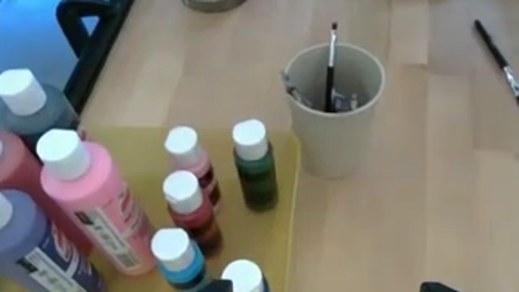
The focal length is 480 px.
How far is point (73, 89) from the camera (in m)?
0.54
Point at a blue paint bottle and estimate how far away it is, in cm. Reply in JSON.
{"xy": [181, 264], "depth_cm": 33.9}
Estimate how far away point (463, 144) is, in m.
0.49
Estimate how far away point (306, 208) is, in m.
0.46
